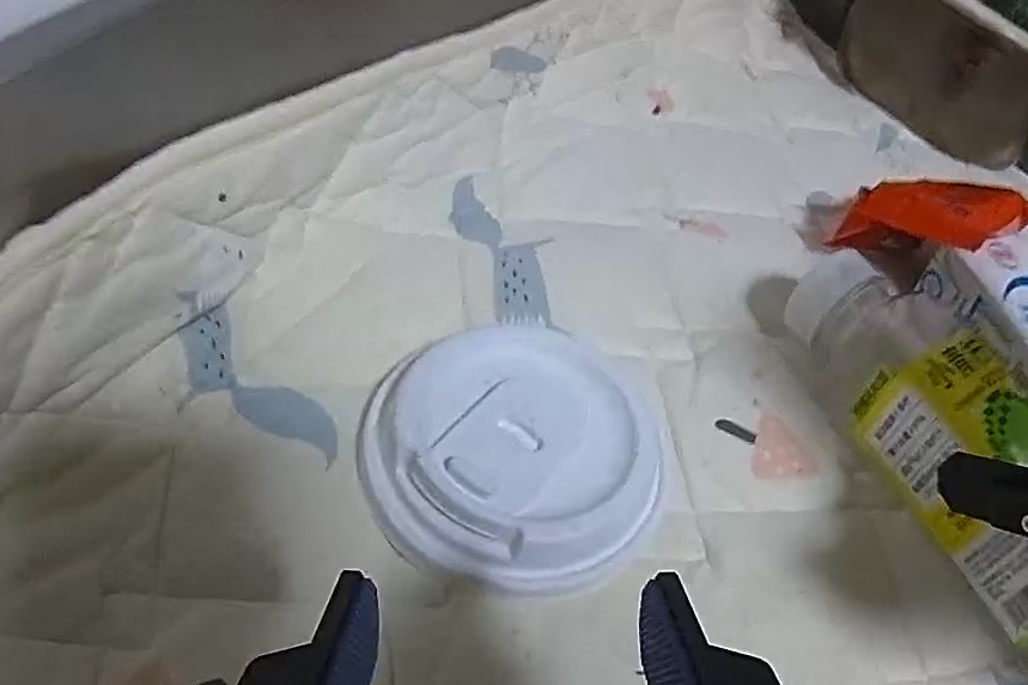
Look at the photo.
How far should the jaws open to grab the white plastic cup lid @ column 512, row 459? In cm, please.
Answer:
9.3 cm
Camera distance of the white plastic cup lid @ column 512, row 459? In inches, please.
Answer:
8.0 in
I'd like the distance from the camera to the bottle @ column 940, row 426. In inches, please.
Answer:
8.0 in
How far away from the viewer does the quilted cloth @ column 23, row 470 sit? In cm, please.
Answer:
18.2 cm
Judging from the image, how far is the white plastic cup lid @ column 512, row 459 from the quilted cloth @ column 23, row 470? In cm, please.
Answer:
14.5 cm
